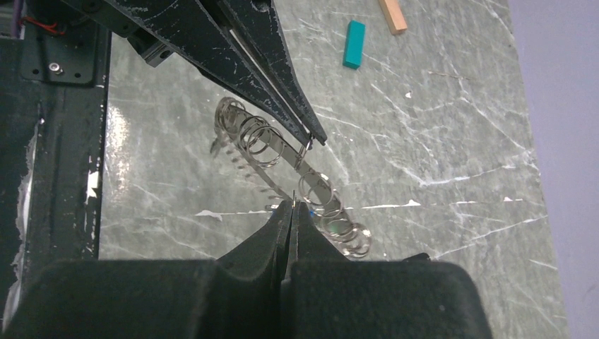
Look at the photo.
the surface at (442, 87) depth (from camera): 20.9 inches
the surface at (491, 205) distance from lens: 20.4 inches
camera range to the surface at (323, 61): 18.5 inches
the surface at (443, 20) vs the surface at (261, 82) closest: The surface at (261, 82)
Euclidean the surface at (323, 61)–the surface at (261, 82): 14.4 inches
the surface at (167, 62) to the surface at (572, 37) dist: 26.0 inches
